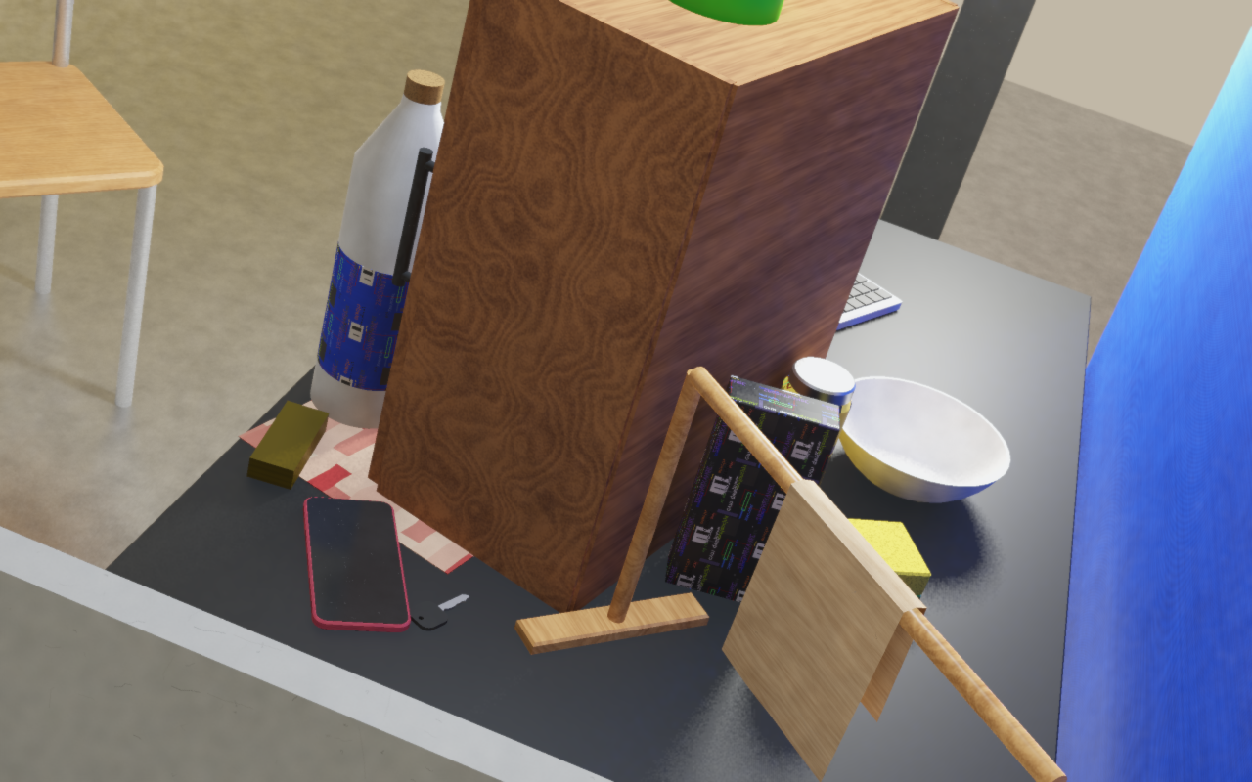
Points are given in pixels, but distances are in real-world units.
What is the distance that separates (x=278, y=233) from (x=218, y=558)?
7.576 ft

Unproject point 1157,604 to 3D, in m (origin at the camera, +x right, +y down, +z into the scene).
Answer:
(0.425, 0.171, 1.278)

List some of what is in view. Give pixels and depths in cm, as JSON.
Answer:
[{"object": "key", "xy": [433, 613], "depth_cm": 120.6}, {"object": "box", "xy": [744, 490], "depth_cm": 126.2}]

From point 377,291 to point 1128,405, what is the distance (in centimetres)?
85.2

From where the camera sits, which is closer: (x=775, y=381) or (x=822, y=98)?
(x=822, y=98)

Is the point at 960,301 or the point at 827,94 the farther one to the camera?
the point at 960,301

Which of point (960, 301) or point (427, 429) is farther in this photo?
point (960, 301)

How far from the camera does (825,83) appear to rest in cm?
114.2

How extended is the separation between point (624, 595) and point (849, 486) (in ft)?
1.198

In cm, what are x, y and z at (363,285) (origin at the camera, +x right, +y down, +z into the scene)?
(-21.6, -8.6, 131.5)

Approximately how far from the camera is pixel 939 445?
1591 mm

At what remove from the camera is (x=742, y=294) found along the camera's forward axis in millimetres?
1215

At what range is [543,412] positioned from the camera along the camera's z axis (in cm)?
119.1

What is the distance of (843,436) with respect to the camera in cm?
149.5

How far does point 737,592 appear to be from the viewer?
131.4 cm

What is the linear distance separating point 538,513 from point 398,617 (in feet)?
0.434

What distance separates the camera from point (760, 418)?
1228 millimetres

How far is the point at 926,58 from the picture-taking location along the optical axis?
1304mm
